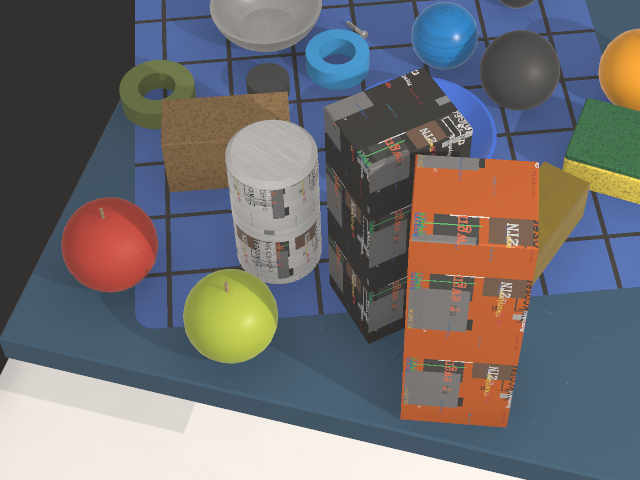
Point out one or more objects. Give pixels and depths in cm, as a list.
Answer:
- can [275,200]: 91.4 cm
- ball [519,70]: 105.3 cm

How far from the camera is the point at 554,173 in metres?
1.01

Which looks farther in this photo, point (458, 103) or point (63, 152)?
point (63, 152)

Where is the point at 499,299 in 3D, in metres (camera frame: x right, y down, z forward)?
(0.110, 0.036, 0.795)

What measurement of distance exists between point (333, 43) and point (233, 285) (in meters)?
0.31

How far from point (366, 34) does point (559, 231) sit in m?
0.28

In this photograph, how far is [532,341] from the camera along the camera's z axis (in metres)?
0.96

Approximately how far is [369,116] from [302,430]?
90.1 centimetres

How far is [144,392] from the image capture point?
1712 millimetres

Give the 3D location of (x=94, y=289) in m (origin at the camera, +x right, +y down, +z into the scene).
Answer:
(-0.170, 0.037, 0.977)

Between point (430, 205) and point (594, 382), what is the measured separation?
24.8 centimetres

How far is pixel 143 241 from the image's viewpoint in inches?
37.92

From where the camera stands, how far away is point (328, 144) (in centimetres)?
86.2

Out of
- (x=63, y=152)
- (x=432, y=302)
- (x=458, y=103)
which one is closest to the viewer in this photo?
(x=432, y=302)

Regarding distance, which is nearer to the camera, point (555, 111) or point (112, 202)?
point (112, 202)

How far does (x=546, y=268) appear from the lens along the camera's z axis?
1.00 meters

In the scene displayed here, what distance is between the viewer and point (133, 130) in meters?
1.10

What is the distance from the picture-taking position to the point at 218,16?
1.15m
